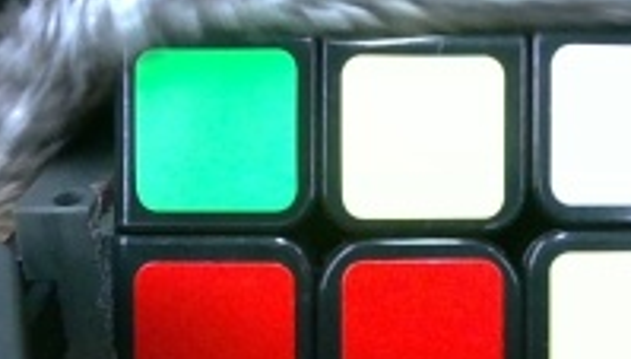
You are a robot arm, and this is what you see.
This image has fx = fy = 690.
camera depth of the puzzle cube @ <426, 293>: 72 mm
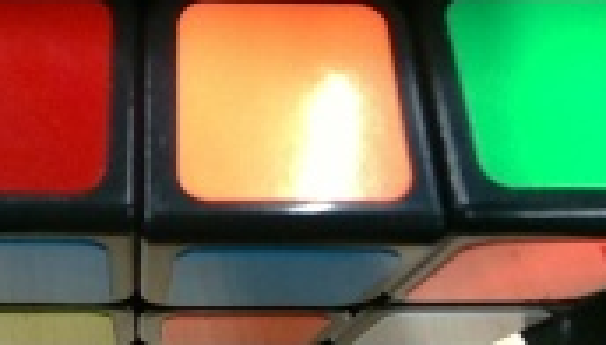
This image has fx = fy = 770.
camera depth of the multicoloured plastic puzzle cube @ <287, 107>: 65 mm
